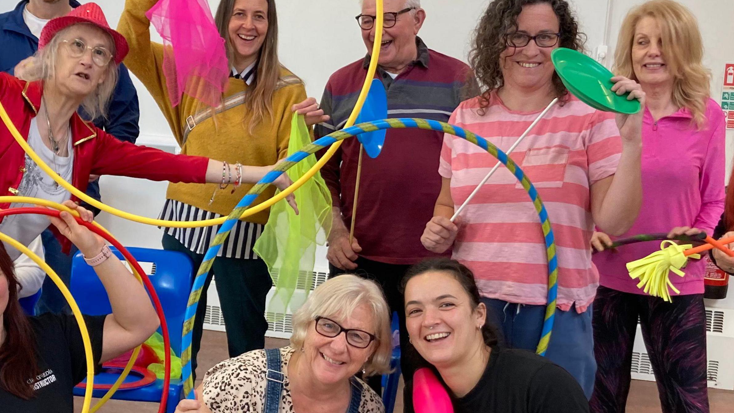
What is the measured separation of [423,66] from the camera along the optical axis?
133 inches

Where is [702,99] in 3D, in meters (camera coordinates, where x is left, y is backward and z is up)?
(-1.16, -3.16, 0.37)

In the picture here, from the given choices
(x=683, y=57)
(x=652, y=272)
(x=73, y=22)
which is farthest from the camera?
(x=683, y=57)

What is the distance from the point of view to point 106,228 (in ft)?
20.2

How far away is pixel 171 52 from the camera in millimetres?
3335

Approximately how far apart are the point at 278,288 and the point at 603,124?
128 centimetres

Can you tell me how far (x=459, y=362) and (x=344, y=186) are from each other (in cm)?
132

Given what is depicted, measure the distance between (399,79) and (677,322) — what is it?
131 centimetres

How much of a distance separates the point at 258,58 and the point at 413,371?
146 centimetres

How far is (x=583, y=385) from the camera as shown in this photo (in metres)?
2.72

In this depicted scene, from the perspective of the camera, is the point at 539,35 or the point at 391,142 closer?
the point at 539,35

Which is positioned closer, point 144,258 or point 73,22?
point 73,22

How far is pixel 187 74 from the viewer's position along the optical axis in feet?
10.7

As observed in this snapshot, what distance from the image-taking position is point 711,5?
213 inches

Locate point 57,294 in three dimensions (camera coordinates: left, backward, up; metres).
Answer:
(1.25, -3.62, -0.35)

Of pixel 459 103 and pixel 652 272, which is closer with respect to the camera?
pixel 652 272

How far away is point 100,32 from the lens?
2.68 m

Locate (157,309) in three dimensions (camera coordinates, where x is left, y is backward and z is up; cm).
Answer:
(60, -257, -29)

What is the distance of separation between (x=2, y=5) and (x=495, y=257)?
190 inches

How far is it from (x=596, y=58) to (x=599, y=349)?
2828 millimetres

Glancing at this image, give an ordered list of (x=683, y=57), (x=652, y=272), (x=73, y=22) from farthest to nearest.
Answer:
(x=683, y=57) → (x=73, y=22) → (x=652, y=272)

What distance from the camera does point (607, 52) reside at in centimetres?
560

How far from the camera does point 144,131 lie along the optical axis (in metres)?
6.14
